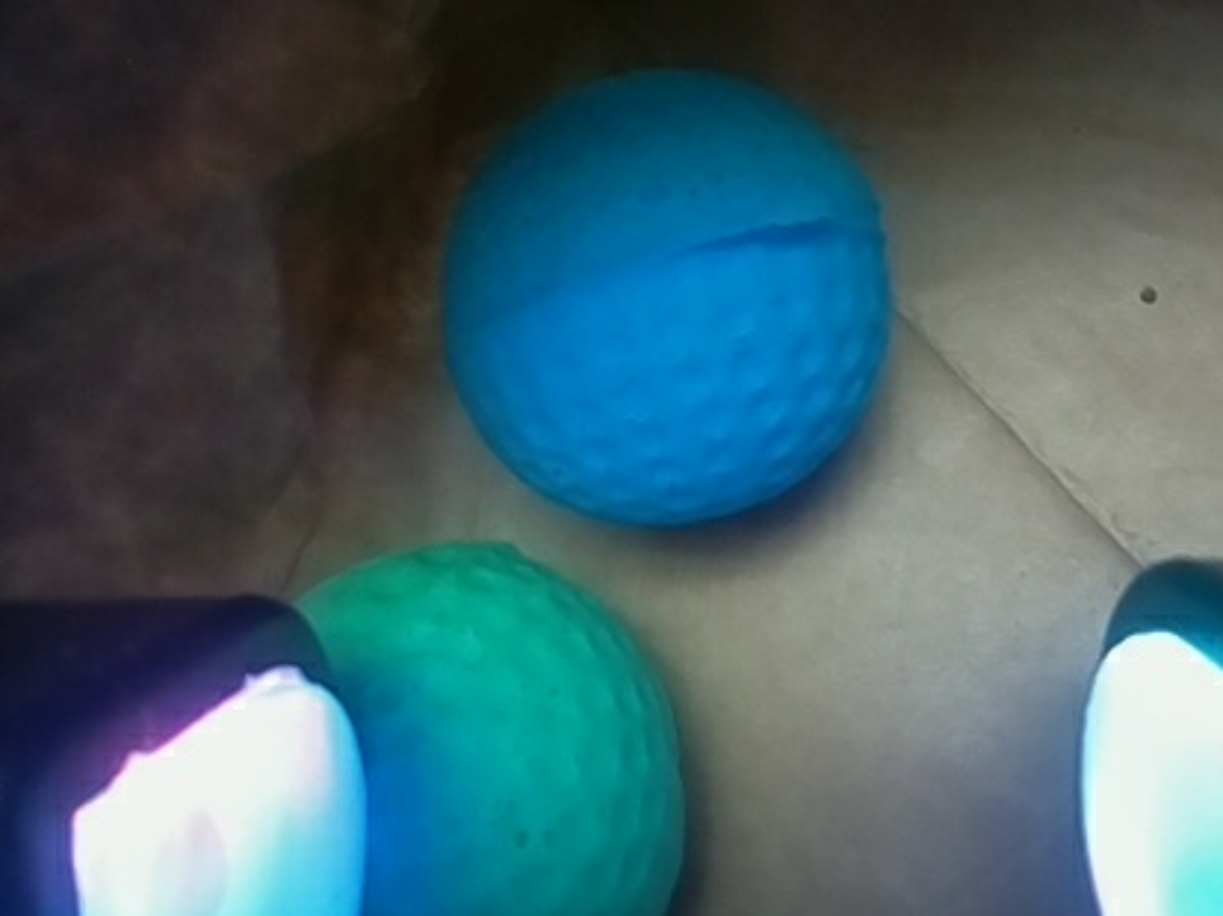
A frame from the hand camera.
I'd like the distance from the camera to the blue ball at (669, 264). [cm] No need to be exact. 8cm.
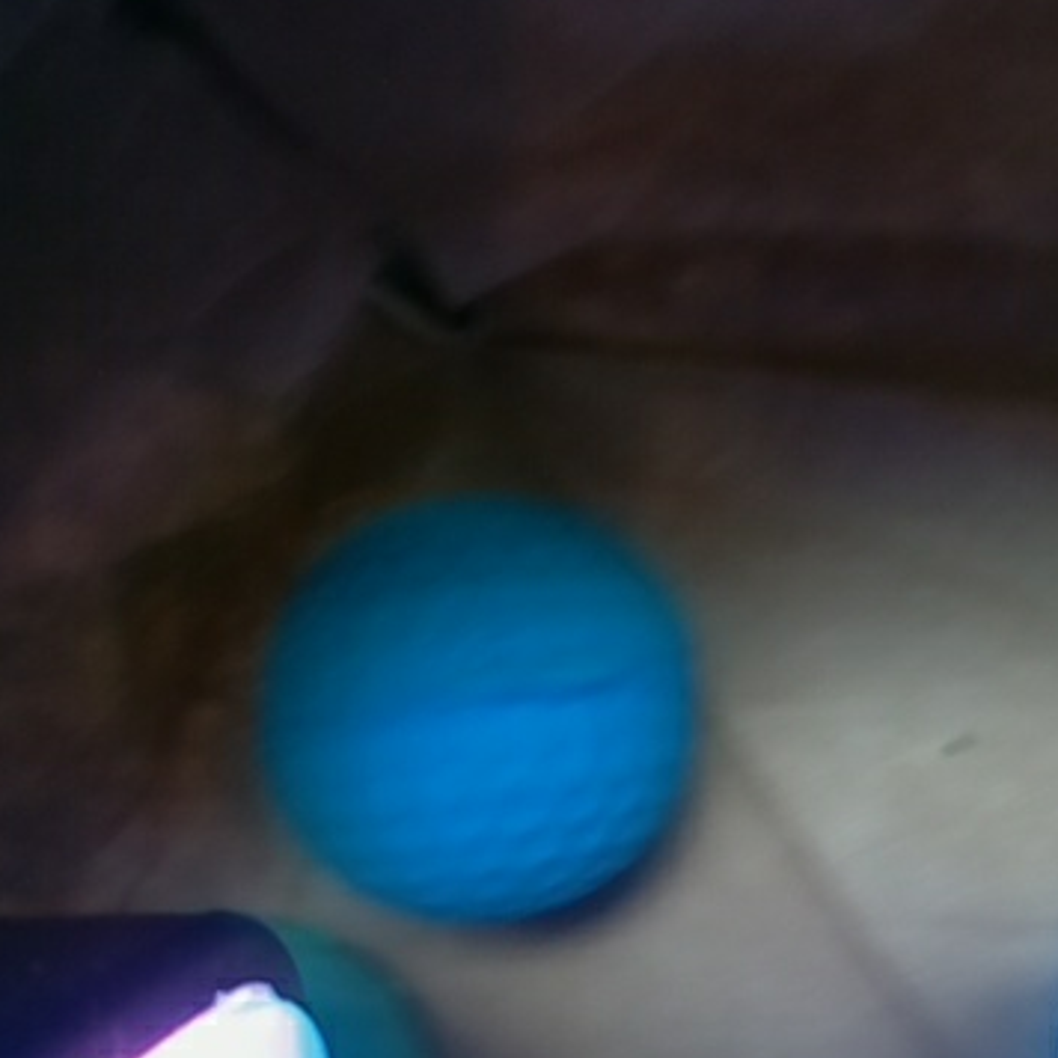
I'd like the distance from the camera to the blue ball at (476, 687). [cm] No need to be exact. 9cm.
